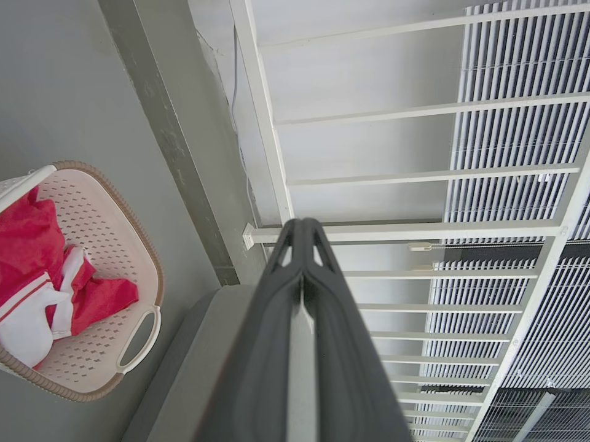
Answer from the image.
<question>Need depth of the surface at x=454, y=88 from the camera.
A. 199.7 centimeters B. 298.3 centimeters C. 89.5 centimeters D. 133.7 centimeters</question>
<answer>C</answer>
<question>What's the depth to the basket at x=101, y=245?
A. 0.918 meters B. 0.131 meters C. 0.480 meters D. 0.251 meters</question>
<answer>C</answer>
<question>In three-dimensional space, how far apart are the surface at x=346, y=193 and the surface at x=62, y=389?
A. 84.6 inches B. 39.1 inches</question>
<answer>B</answer>
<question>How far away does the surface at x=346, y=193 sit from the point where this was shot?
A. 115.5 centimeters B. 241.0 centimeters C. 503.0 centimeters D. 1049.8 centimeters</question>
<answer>A</answer>
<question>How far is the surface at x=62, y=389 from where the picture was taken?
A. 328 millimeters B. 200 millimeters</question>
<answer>A</answer>
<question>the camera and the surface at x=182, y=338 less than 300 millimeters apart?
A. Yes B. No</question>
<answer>B</answer>
